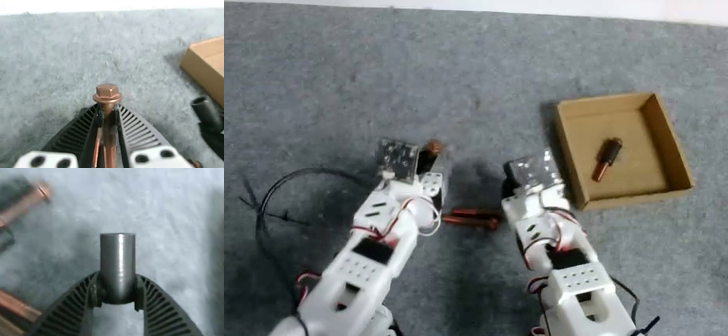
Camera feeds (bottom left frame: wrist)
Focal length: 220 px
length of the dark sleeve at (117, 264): 3.6 cm.
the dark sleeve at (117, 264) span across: 1.8 cm.
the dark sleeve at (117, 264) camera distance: 11.0 cm.
